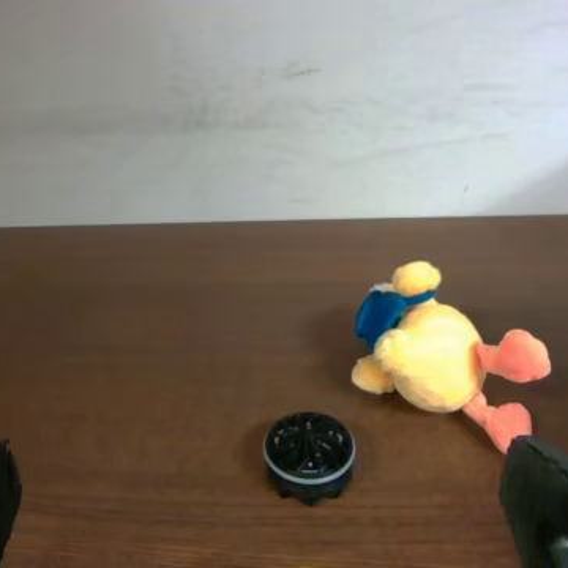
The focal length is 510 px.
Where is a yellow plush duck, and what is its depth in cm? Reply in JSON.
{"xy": [431, 360], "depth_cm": 30.5}
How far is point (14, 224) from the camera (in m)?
0.671
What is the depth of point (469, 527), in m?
0.263
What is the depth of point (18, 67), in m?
0.568
